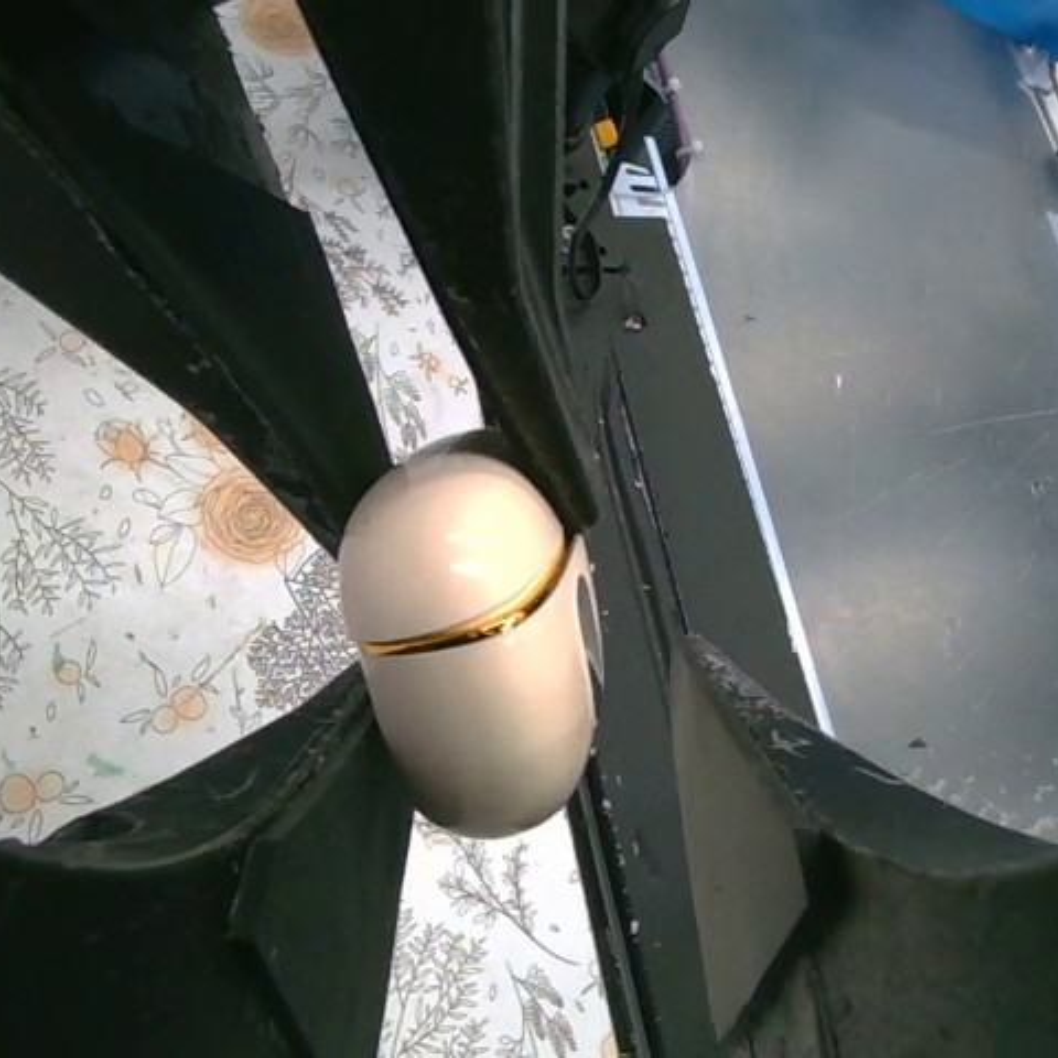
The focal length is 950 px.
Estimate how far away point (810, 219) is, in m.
0.576
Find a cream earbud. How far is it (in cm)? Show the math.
Location: (468, 596)
Endpoints: (423, 450), (541, 821)
Size in pixels = sqrt((541 - 423)^2 + (821 - 450)^2) = 389 px
True size: about 4.5 cm
Distance from the camera = focal length * true size / size in pixels = 950 * 4.5 / 389 = 11.0 cm
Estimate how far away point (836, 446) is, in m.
0.520
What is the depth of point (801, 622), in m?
0.471
